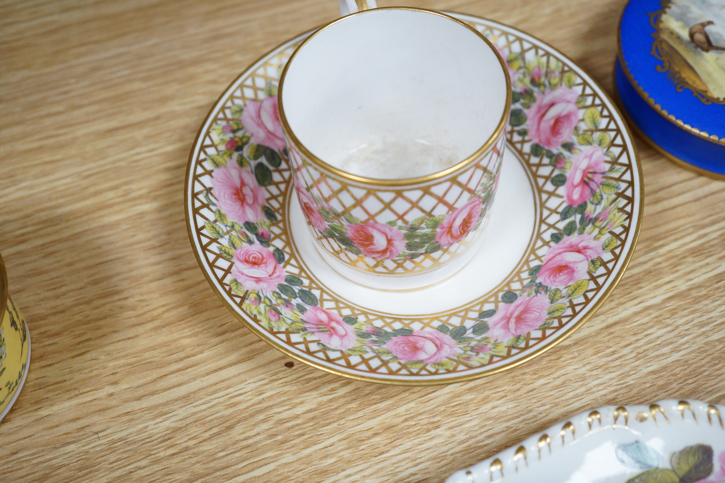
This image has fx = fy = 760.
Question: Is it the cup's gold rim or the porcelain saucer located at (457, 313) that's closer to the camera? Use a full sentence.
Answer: Comparing the cup's gold rim and the porcelain saucer located at (457, 313), the smaller distance from the camera belongs to the cup's gold rim.

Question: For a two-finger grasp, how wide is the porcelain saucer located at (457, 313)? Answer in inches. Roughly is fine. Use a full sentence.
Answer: The width of the porcelain saucer located at (457, 313) is 6 inches.

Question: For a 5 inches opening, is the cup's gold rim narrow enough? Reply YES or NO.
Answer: YES.

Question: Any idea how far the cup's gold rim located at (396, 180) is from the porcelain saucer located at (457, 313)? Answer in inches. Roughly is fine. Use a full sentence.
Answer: Measured point to point, the cup's gold rim located at (396, 180) and the porcelain saucer located at (457, 313) are 2 inches apart.

